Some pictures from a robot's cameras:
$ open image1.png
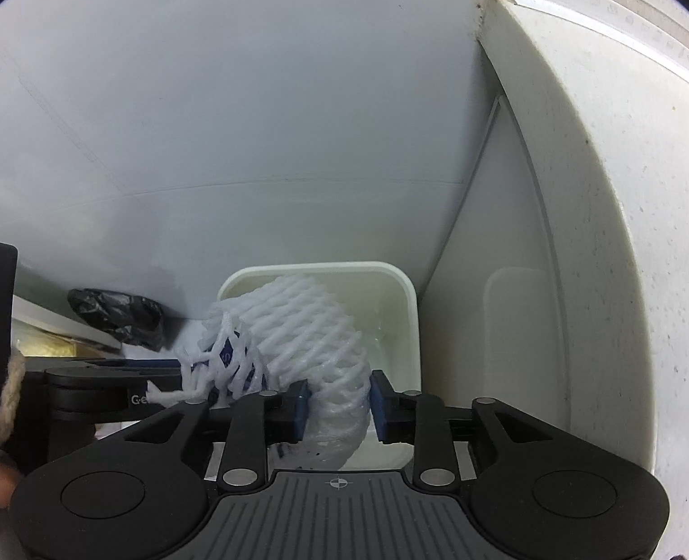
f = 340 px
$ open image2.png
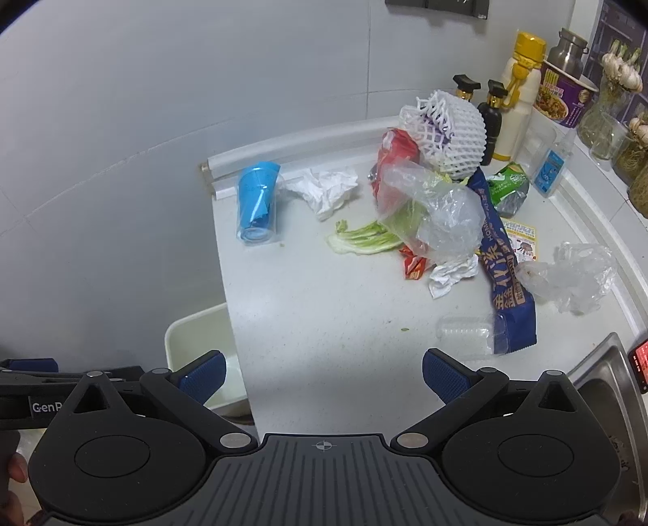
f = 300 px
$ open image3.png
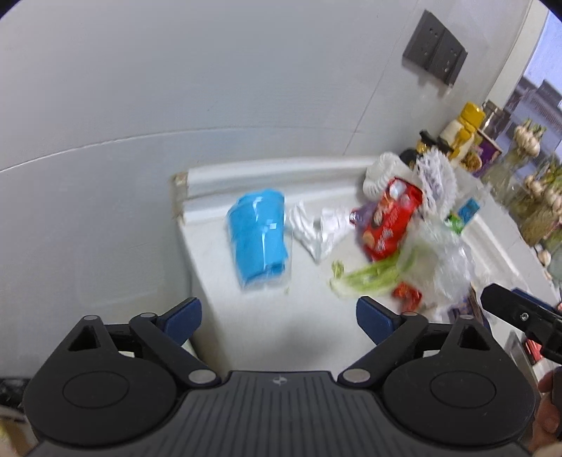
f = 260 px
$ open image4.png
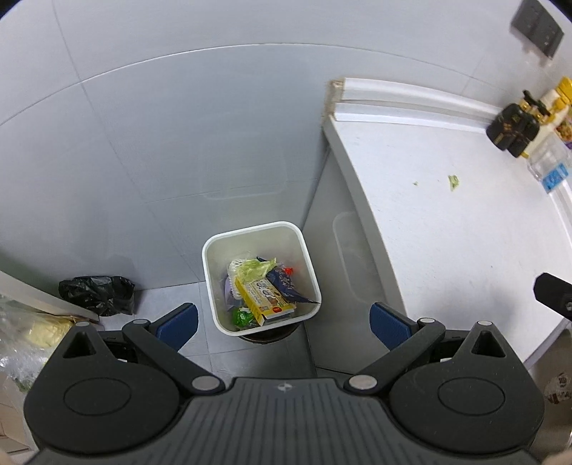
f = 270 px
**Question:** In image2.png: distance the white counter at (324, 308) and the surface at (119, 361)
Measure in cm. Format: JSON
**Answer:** {"result_cm": 74.7}

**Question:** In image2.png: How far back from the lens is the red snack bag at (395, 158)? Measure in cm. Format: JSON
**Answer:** {"result_cm": 30.4}

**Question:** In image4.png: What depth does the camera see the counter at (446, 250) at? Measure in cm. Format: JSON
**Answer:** {"result_cm": 26.8}

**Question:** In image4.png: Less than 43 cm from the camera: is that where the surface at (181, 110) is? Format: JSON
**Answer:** {"result": true}

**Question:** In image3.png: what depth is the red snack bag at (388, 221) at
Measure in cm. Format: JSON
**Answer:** {"result_cm": 28.7}

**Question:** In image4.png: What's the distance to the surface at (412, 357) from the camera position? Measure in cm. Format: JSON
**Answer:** {"result_cm": 6.7}

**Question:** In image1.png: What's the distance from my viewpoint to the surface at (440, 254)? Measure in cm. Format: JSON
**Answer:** {"result_cm": 42.7}

